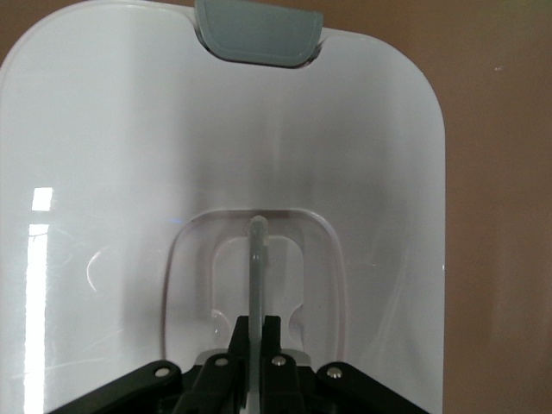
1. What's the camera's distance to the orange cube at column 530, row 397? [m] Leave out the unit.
Not found.
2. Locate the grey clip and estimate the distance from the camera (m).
column 256, row 35, 0.176 m
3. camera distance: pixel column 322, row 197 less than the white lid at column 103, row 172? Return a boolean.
False
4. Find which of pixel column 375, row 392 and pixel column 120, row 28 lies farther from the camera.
pixel column 120, row 28
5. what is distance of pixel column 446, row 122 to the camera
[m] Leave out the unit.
0.377
